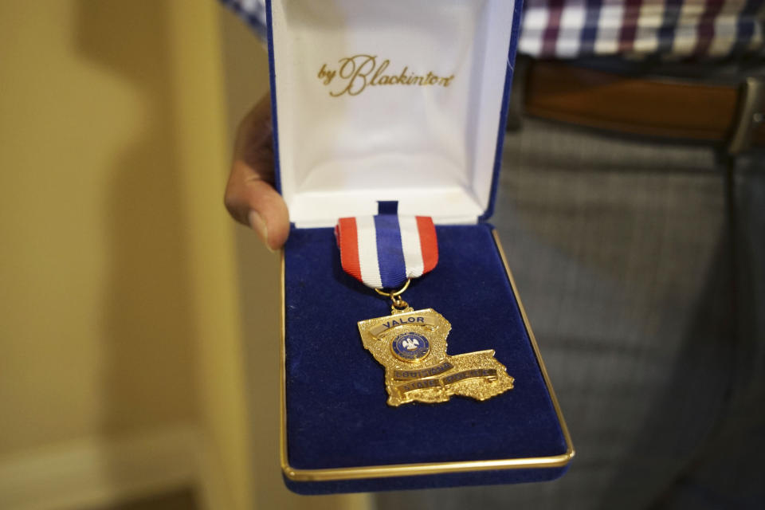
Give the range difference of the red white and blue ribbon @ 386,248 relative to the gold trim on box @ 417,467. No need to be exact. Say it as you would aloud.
Sixty-two millimetres
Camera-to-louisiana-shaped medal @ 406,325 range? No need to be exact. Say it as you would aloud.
Two hundred eighty-four millimetres
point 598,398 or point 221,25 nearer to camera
Point 598,398
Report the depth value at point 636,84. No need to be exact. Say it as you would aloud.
Three hundred twenty-nine millimetres
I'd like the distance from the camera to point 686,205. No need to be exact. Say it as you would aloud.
Three hundred fifty-one millimetres
